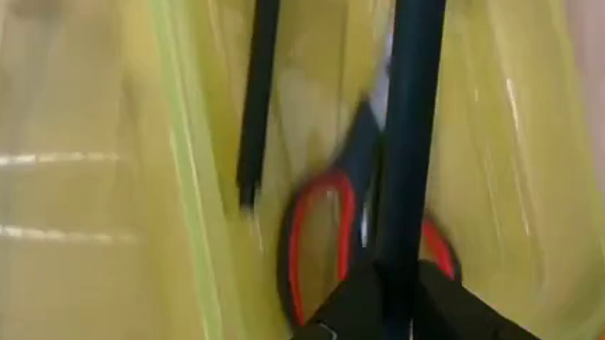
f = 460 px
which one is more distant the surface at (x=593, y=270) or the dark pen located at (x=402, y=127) the surface at (x=593, y=270)
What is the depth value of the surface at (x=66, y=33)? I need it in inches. 7.6 inches
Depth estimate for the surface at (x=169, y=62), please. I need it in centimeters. 19.3 centimeters
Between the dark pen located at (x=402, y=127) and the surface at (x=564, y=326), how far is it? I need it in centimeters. 15.8 centimeters
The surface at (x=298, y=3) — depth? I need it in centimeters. 19.9 centimeters
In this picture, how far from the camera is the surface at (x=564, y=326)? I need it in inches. 7.4 inches
